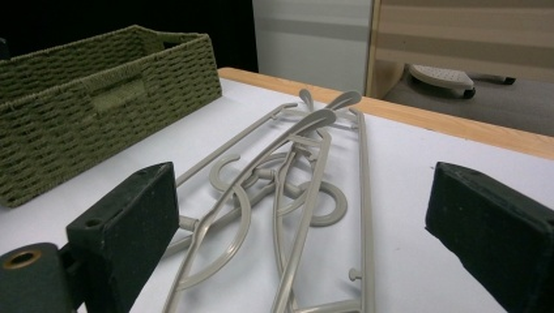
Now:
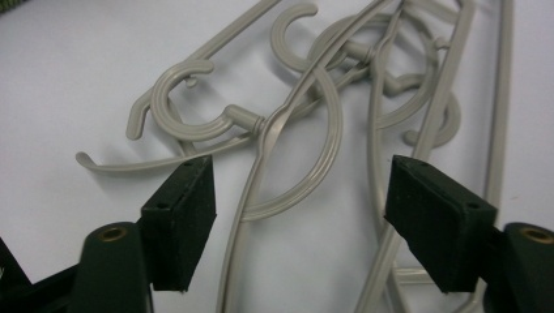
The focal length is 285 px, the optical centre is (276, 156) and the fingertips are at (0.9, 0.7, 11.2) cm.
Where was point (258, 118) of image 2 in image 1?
[194, 220]
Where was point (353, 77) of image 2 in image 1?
[265, 190]
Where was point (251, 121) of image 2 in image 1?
[190, 224]
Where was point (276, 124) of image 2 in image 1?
[205, 222]
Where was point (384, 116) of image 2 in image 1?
[283, 208]
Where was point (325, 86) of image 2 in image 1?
[240, 196]
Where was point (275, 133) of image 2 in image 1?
[204, 228]
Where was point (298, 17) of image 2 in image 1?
[227, 162]
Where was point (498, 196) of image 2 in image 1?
[372, 253]
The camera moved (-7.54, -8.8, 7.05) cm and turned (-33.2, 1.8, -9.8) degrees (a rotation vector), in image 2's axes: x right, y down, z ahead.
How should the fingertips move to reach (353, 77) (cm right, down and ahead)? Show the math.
In image 1: (265, 190)
Lens distortion: small
Without the rotation = (265, 190) rotated by (33.2, -1.8, 9.8) degrees = (263, 12)
Parallax in x = 263 - 353 = -90 px
Pixels from centre = 263 - 276 = -13 px
Depth = (focal length * move right - pixels from centre * move ahead) / parallax = (285 * (-7.54) - (-13) * 7.05) / (-90) = (-2148.9 - (-91.65)) / (-90) = -2057.25 / (-90) = 22.9 cm
Right of the camera = (x - centre x) * depth / focal length = (353 - 276) * 22.9 / 285 = 6.2 cm
Down from the camera = (y - centre y) * depth / focal length = (77 - 156) * 22.9 / 285 = -6.3 cm
Offset = (right, down, depth) - fingertips = (6.2, -6.3, 22.9) - (0.9, 0.7, 11.2) = (5.3, -7.0, 11.7) cm
Between the fingers? no
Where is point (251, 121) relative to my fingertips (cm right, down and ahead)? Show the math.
In image 1: (190, 224)
Lens distortion: small
Without the rotation = (190, 224) rotated by (33.2, -1.8, 9.8) degrees = (179, 36)
Parallax in y = 36 - 121 = -85 px
Pixels from centre = 36 - 156 = -120 px
Depth = (focal length * move down - pixels from centre * move ahead) / parallax = (285 * (-8.8) - (-120) * 7.05) / (-85) = (-2508 - (-846)) / (-85) = -1662 / (-85) = 19.6 cm
Right of the camera = (x - centre x) * depth / focal length = (251 - 276) * 19.6 / 285 = -1.7 cm
Down from the camera = (y - centre y) * depth / focal length = (121 - 156) * 19.6 / 285 = -2.4 cm
Offset = (right, down, depth) - fingertips = (-1.7, -2.4, 19.6) - (0.9, 0.7, 11.2) = (-2.6, -3.1, 8.4) cm
Between the fingers? no
